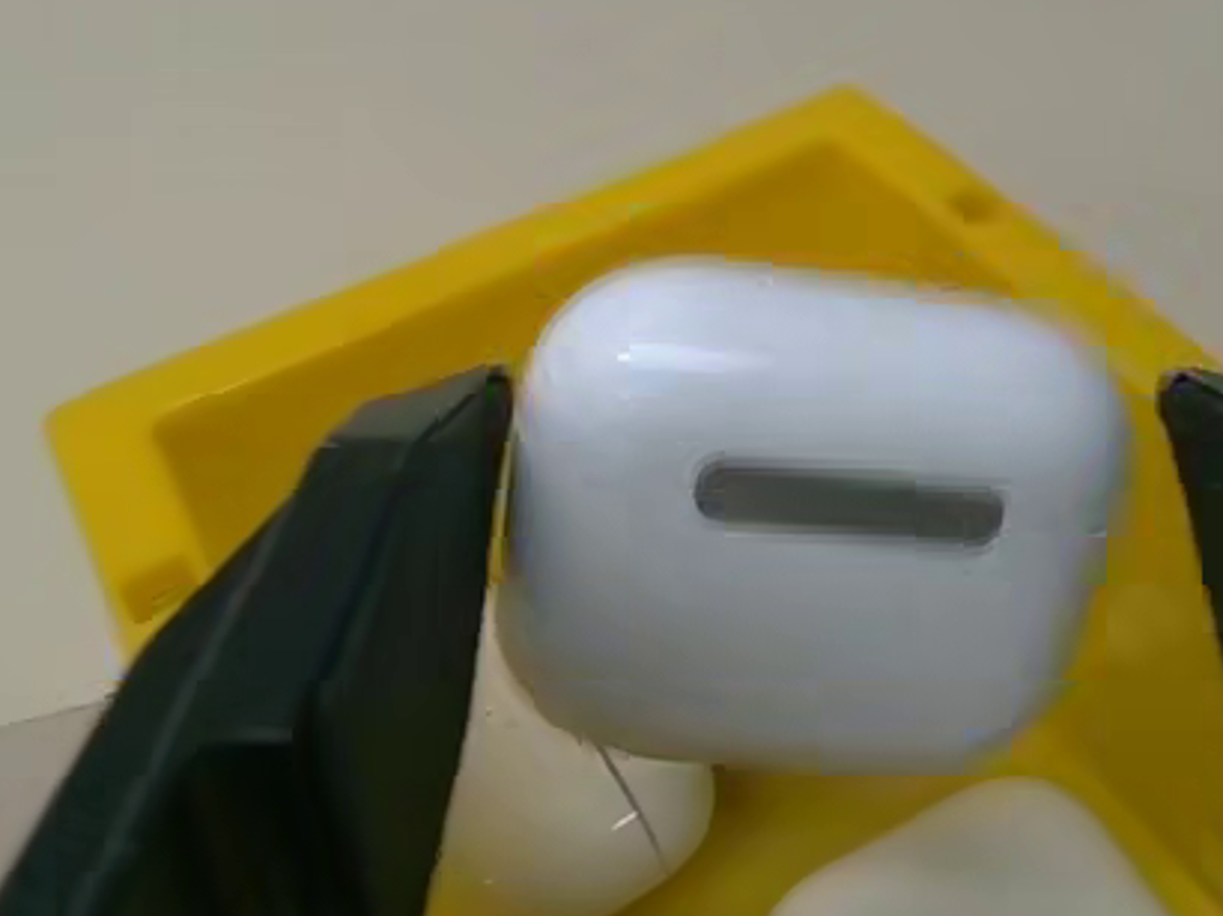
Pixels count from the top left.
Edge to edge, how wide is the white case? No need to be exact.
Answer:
46 mm
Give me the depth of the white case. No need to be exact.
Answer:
90 mm
